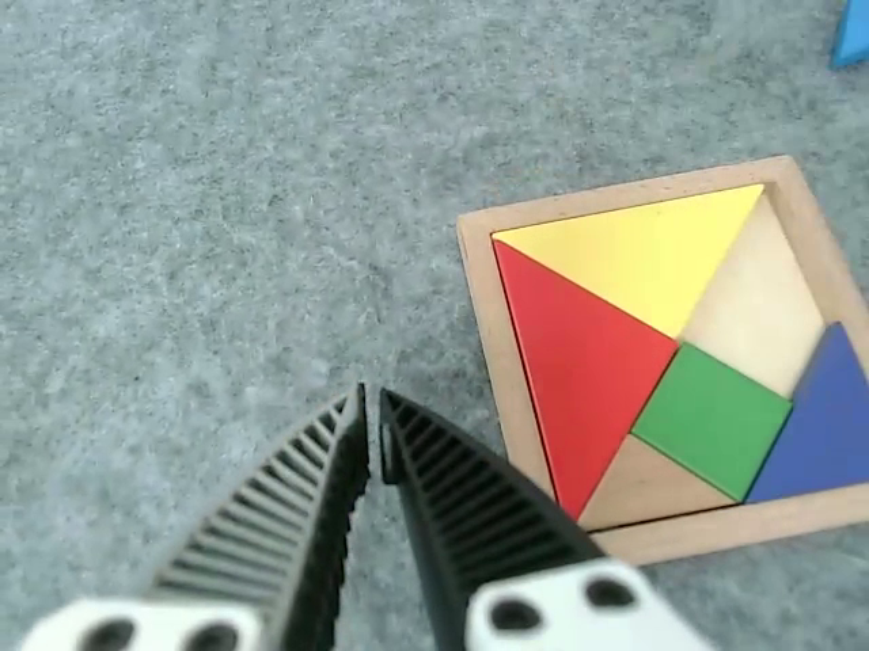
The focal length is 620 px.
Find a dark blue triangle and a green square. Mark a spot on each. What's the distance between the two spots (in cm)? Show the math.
Dark blue triangle: pixel (822, 434), depth ≈ 17.7 cm
Green square: pixel (710, 418), depth ≈ 17.8 cm
Difference across the image ≈ 3.2 cm
Depth difference = 17.8 - 17.7 = 0.1 cm
Straight-line distance = √(difference across the image² + depth difference²) = √(3.2² + 0.1²) = 3.2 cm
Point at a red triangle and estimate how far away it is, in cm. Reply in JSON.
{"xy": [584, 360], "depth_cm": 18.3}
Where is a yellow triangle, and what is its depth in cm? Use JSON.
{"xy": [638, 265], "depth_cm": 19.3}
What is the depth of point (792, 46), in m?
0.223
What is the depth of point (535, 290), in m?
0.189
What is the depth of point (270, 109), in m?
0.217
